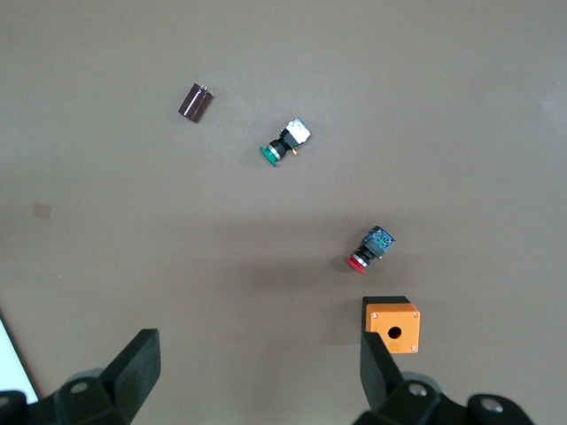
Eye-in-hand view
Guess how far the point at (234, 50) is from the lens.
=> 52.7 cm
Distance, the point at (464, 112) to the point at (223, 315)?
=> 52.4 cm
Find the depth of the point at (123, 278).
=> 58.8 cm
